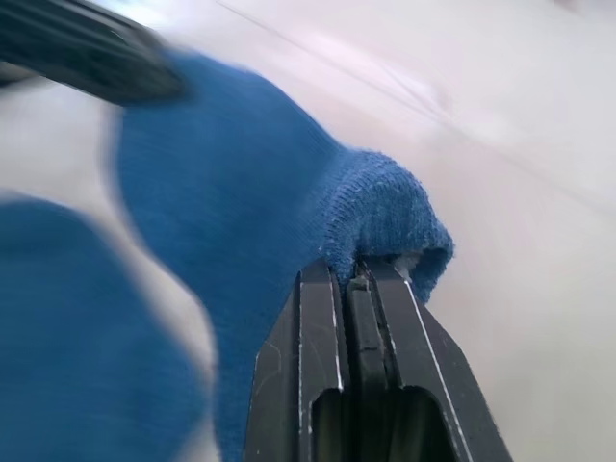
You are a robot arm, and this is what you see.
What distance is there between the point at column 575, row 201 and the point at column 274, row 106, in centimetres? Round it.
They're about 19 centimetres apart.
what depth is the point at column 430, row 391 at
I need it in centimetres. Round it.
Around 6 centimetres.
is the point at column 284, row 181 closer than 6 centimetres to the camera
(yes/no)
No.
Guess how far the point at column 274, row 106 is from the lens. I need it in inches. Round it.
I'd say 5 inches.
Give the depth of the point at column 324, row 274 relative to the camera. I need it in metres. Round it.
Somewhere near 0.08 metres.
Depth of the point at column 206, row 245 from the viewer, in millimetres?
Around 127 millimetres.
